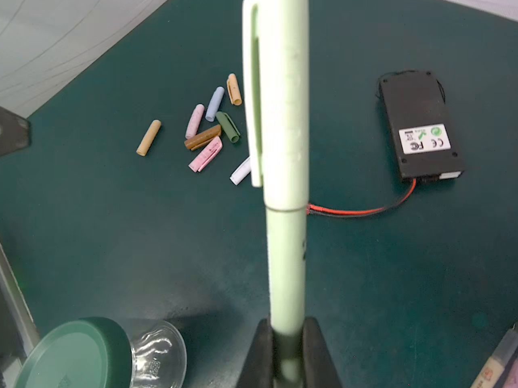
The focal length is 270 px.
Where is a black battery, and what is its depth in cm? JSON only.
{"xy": [420, 125], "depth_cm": 32.3}
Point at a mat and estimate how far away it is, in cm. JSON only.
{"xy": [516, 239], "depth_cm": 27.8}
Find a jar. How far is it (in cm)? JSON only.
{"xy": [72, 373], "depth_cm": 19.8}
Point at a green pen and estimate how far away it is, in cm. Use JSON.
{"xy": [286, 264], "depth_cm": 8.0}
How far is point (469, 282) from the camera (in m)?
0.27
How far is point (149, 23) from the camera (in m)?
0.58
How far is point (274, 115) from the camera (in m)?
0.07
